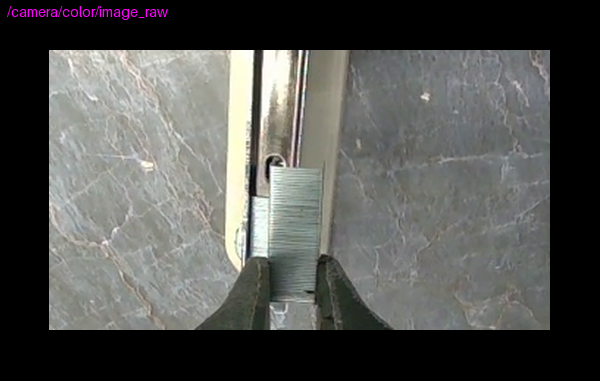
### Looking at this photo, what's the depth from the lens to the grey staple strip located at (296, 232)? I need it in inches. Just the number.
5.6

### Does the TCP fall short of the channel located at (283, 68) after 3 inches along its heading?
No

